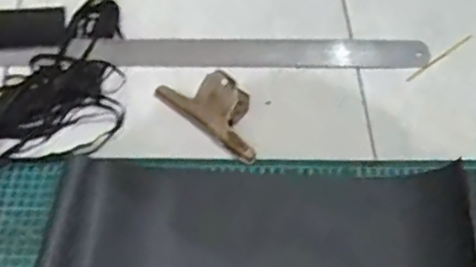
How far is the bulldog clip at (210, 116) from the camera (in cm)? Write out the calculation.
Endpoints: (157, 86), (255, 159)
Actual size: about 13.0 cm
Size in the image = sqrt((255 - 157)^2 + (159 - 86)^2) = 122 px
Focal length: about 580 px
Distance from the camera = focal length * actual size / size in the image = 580 * 13.0 / 122 = 61.8 cm
